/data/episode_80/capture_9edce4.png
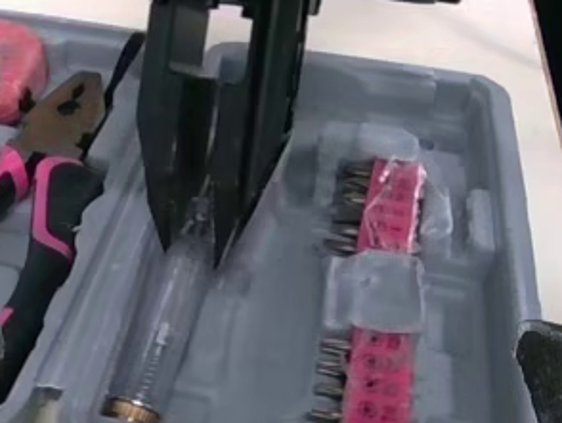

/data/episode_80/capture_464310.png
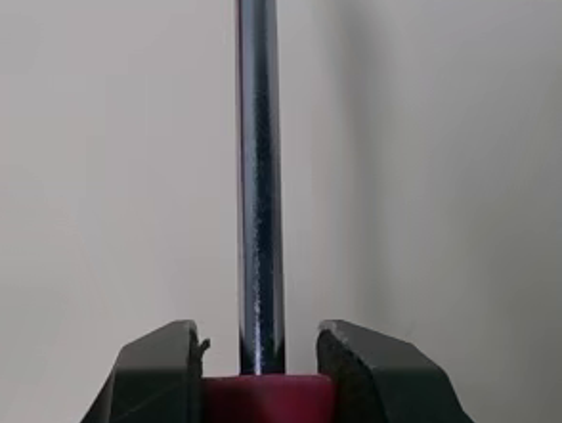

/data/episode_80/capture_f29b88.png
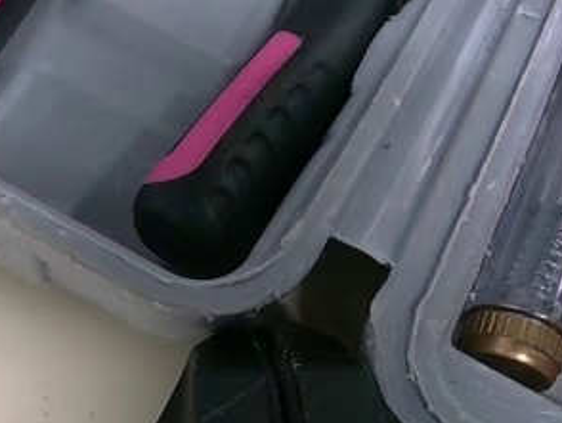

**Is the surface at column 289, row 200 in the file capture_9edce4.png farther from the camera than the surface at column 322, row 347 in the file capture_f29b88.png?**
yes

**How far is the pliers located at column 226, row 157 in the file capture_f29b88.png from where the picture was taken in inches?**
3.6 inches

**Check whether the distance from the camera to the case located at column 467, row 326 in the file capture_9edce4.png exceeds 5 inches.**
yes

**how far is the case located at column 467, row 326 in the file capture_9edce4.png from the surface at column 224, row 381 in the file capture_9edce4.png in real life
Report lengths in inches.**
2.9 inches

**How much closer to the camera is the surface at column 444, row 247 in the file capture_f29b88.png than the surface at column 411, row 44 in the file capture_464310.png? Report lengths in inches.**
3.8 inches

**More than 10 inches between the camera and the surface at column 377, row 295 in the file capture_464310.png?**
no

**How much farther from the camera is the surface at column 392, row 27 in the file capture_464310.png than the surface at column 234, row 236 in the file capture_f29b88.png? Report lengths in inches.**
3.8 inches

